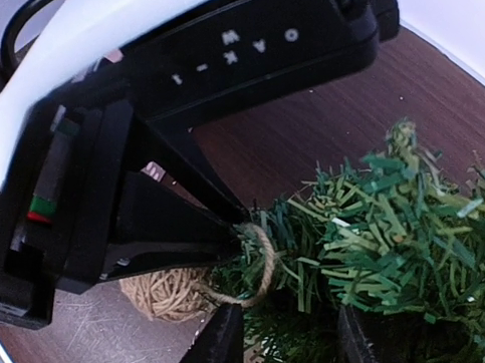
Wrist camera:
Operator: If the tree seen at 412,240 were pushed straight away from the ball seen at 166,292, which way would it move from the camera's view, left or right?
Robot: right
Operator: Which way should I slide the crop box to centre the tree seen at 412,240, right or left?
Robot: right
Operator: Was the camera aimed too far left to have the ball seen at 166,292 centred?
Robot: no
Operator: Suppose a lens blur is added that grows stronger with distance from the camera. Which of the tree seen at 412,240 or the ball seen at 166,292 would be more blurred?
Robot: the ball
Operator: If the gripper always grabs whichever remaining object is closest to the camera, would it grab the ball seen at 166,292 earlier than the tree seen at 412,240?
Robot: no
